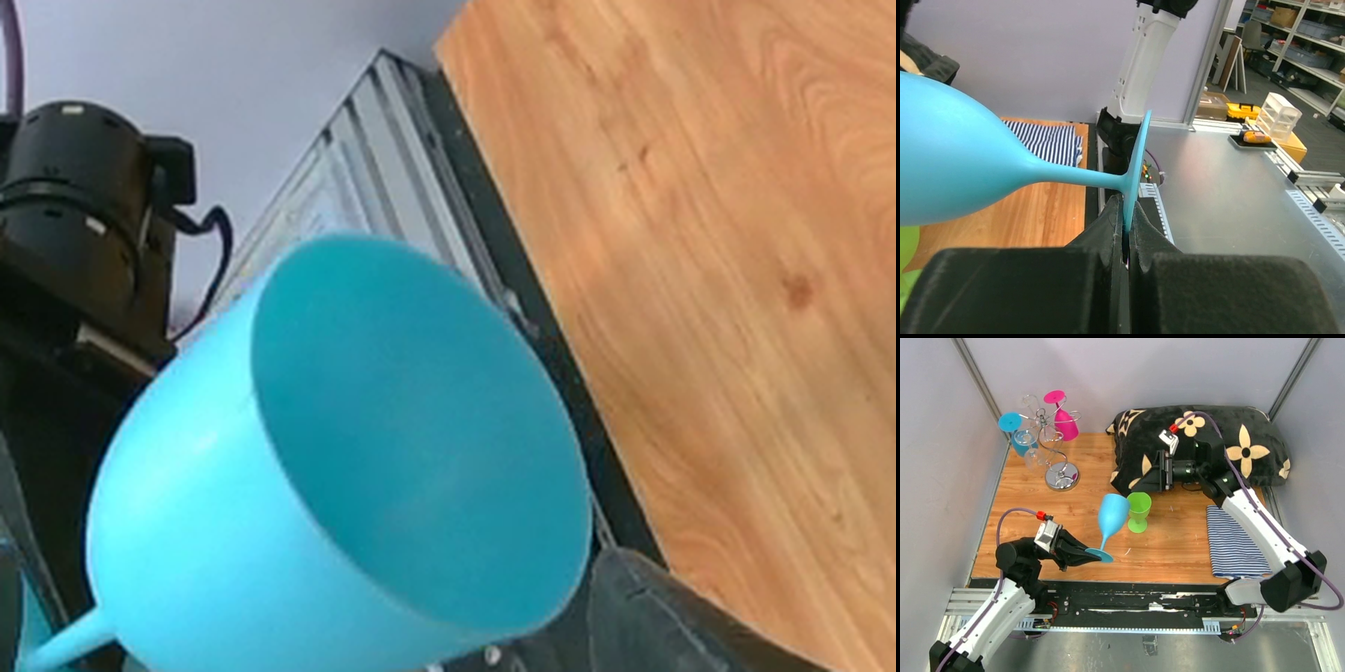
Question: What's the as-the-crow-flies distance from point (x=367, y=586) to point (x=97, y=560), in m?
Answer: about 0.074 m

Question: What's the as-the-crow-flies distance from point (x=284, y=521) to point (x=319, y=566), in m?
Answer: about 0.009 m

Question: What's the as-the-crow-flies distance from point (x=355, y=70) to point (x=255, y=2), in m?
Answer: about 0.094 m

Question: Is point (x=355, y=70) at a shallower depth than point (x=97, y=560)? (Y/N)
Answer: N

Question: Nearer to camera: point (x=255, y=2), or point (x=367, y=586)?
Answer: point (x=367, y=586)

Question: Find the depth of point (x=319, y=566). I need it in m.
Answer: about 0.187 m

